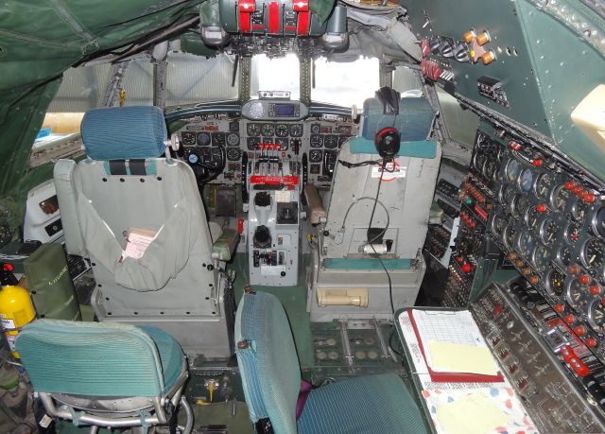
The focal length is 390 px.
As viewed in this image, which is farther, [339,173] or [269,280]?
[269,280]

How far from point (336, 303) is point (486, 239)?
4.24ft

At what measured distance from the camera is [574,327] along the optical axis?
2.00 m

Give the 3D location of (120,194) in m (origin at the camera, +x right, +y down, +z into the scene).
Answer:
(-1.04, -0.13, 2.25)

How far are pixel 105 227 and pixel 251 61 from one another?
142 inches

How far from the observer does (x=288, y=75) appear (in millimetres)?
5277

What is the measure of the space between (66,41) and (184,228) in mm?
1110

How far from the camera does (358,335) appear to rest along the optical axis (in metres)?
3.41

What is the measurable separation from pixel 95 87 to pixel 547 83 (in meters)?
4.78

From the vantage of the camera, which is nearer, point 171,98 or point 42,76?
point 42,76

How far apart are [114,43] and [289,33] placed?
1132 millimetres

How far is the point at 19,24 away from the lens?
165 centimetres

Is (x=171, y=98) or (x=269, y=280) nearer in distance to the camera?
(x=269, y=280)

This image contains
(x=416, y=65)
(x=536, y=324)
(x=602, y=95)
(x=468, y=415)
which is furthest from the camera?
(x=416, y=65)

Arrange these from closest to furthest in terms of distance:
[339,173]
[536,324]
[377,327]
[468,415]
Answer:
[468,415] < [536,324] < [339,173] < [377,327]

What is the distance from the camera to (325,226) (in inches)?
125

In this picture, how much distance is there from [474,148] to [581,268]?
4.31ft

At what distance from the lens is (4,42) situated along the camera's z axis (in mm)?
1688

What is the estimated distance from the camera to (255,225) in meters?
3.77

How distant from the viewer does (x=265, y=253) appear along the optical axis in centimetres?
391

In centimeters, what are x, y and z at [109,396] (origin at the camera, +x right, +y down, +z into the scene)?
(-83, 77, 169)

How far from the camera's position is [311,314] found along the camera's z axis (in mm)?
3564

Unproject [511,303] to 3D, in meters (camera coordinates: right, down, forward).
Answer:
(1.34, 0.56, 2.53)
